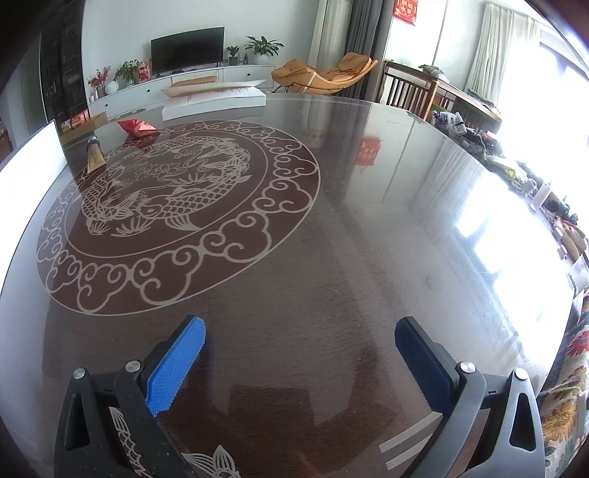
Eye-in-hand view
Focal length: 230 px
What is the depth value of the spot at [229, 328]? Tell me briefly. I'd say 12.0 cm.
I'd like the distance from the camera to the spot at [466, 123]. Tell me briefly. Somewhere near 200.9 cm.
How much distance separates the camera from the spot at [304, 182]? Tell me briefly. The camera is 21.4 cm from the spot at [304, 182].
Of the two, the spot at [316, 282] and the spot at [473, 131], which one is farther back? Tell me briefly. The more distant is the spot at [473, 131].
What is the distance between the spot at [229, 328] and the spot at [111, 324], measured point to point? Tell me briefly. Just about 8.4 cm.
Does the spot at [230, 280] lie beyond 20 cm of the camera? No.
Measure the spot at [230, 280] to the spot at [473, 131], straight line. Tell me briefly. 103.2 cm
What is the distance between the spot at [304, 182] and the spot at [466, 123], measured point to point? Tell me briefly. That's roughly 331.5 cm.
